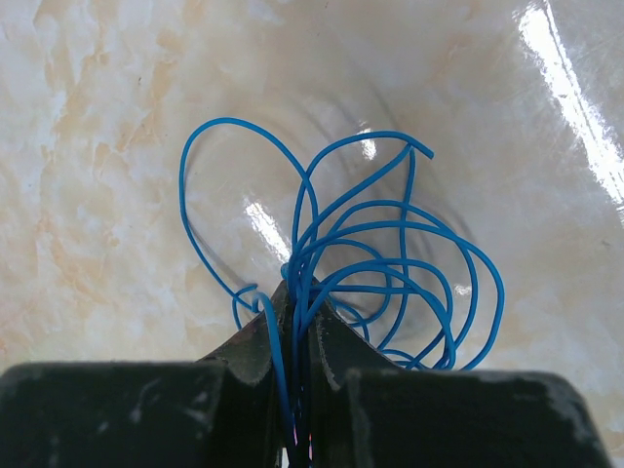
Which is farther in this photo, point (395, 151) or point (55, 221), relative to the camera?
point (55, 221)

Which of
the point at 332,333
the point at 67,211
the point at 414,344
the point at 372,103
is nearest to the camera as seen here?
the point at 332,333

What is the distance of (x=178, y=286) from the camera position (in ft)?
0.62

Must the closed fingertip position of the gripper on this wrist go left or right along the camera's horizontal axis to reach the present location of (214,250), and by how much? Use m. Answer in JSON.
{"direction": "left", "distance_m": 0.041}

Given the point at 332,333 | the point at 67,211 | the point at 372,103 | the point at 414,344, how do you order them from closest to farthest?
the point at 332,333, the point at 372,103, the point at 414,344, the point at 67,211

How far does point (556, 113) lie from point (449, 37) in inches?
1.51

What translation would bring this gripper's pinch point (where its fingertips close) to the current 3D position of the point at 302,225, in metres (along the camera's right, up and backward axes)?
(0.000, 0.025, -0.004)

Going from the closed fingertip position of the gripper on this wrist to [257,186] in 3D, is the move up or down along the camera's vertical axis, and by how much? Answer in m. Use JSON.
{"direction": "up", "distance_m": 0.040}

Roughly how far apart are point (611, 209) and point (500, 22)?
0.07 meters

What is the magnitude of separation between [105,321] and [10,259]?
0.07 meters

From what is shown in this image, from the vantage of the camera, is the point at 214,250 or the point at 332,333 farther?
the point at 214,250

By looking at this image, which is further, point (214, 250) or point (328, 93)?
point (214, 250)

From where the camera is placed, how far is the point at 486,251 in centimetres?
13.3

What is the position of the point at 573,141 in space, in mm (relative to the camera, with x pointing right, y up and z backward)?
(78, 28, -112)

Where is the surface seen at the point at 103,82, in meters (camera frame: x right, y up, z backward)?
(-0.087, 0.065, -0.158)

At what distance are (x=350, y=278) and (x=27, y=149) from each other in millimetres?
172

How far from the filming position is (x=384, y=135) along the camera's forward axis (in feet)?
0.42

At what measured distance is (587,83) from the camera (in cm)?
10.6

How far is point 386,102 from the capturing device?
0.411 ft

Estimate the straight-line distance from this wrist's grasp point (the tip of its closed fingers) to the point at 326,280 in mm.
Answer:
10

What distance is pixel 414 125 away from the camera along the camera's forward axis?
0.12 m

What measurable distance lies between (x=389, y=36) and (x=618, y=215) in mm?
89

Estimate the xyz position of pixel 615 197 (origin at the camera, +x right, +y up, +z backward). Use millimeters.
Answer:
(92, 12, -114)

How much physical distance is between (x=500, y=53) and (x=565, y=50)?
0.054 feet

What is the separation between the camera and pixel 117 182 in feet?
0.58

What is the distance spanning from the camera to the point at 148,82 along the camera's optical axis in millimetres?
151

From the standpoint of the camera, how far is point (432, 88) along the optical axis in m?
0.12
